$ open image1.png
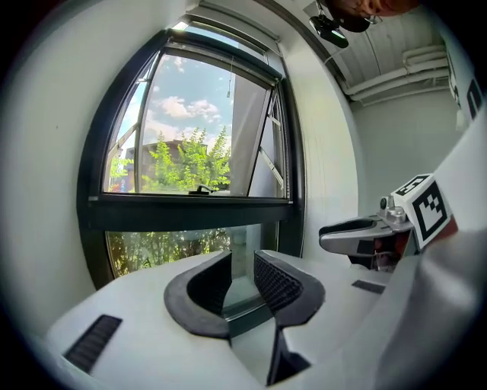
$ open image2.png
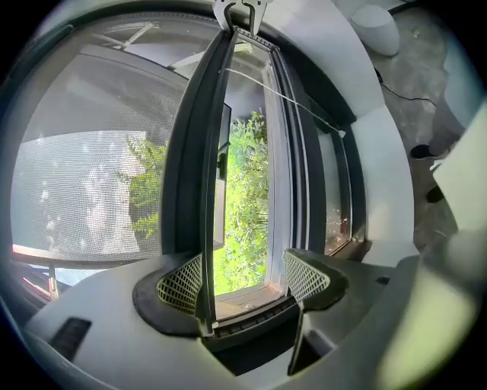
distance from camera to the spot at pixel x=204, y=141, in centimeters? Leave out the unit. 11.8
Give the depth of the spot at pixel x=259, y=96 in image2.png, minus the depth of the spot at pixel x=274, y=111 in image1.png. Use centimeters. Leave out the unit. -12.7
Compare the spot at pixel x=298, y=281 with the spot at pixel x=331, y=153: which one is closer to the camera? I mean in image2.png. spot at pixel x=298, y=281
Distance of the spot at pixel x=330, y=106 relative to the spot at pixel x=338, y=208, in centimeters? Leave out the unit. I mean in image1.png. 45.3
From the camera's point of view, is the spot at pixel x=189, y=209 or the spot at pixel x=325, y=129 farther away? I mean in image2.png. spot at pixel x=325, y=129
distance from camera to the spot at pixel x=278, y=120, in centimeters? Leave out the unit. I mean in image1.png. 55.9
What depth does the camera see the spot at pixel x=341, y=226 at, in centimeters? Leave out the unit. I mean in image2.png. 51.5
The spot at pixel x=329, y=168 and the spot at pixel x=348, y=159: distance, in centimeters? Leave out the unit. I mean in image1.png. 8.2
